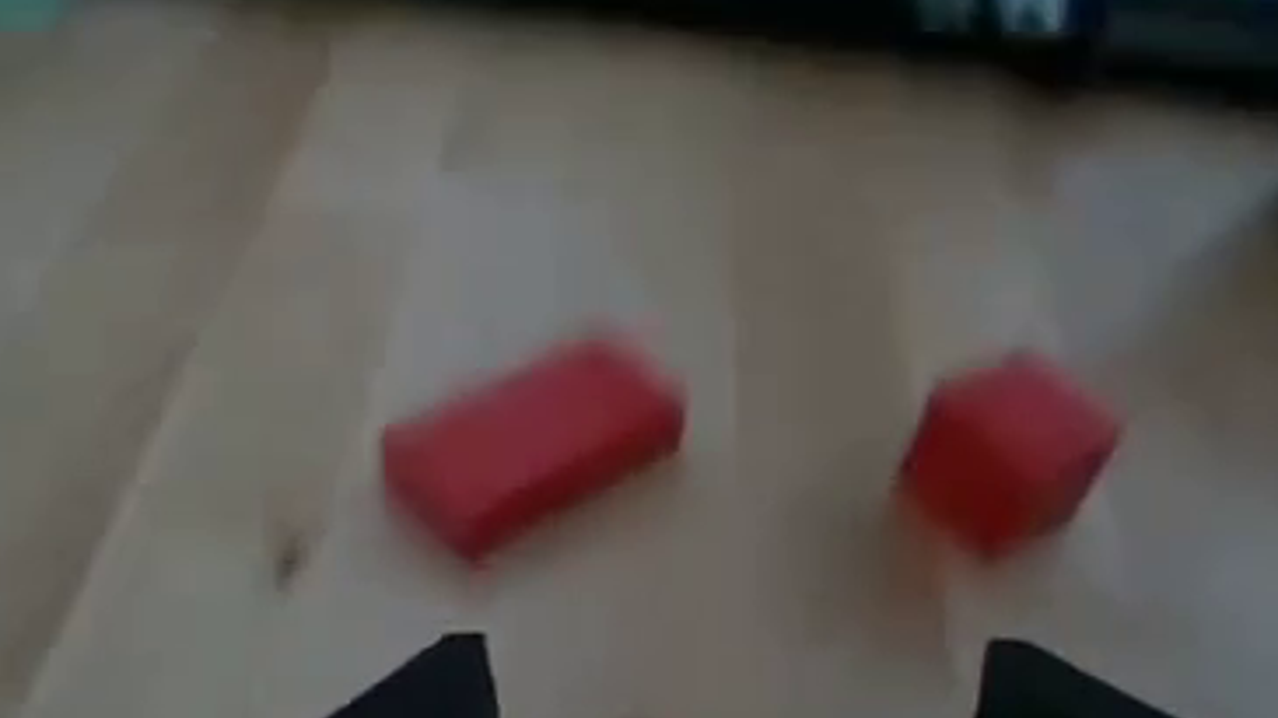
The span of the red block located at 512,453 along its longest direction is 60 mm.
From the viewpoint of this photo, the red block located at 512,453 is 233 mm away.
The red block located at 512,453 is roughly 32 mm across.
